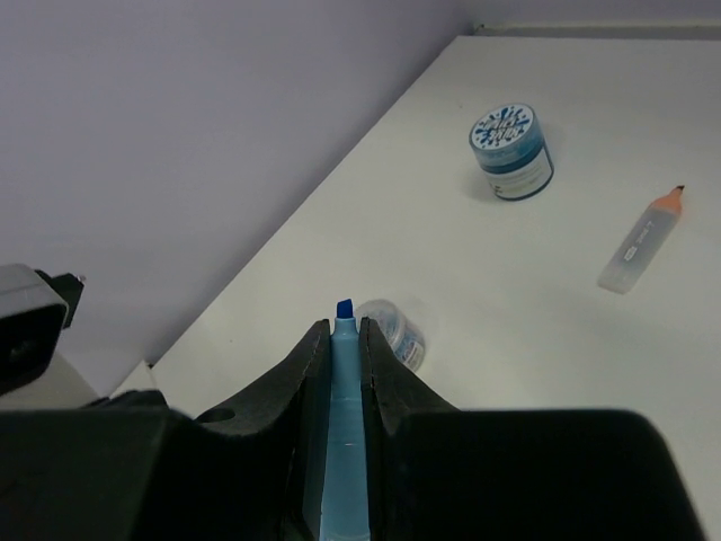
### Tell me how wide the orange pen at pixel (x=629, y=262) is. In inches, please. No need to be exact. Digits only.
1

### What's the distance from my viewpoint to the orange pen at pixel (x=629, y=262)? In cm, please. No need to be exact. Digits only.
34

